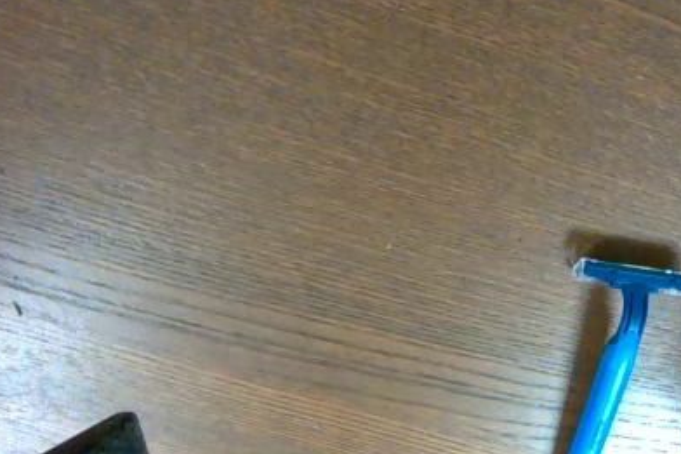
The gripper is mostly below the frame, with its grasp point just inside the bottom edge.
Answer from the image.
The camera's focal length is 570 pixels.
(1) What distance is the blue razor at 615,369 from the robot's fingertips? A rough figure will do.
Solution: 14cm
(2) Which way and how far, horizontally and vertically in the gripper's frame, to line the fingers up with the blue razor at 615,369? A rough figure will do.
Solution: 7cm right, then 6cm down
